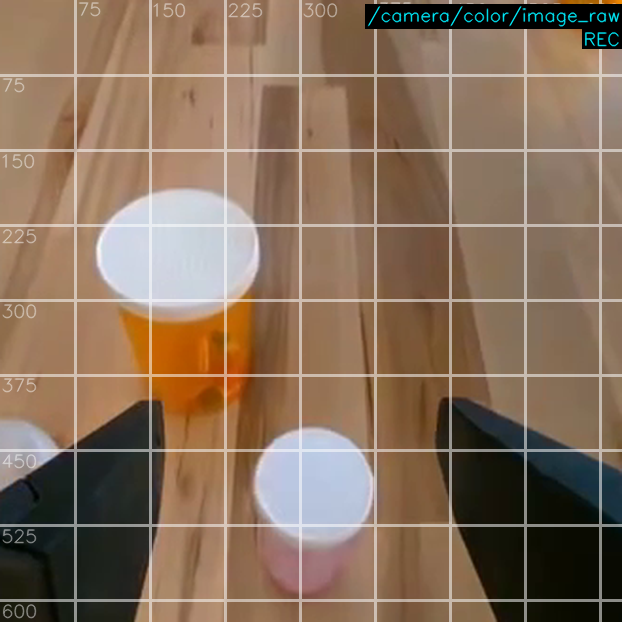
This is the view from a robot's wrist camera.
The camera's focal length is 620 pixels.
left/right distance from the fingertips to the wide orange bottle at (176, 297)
left: 3.1 centimeters

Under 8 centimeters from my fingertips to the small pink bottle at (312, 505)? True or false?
true

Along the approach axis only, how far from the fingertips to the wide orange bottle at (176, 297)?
5.8 centimeters

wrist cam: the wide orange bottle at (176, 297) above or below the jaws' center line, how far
up: 0.4 centimeters

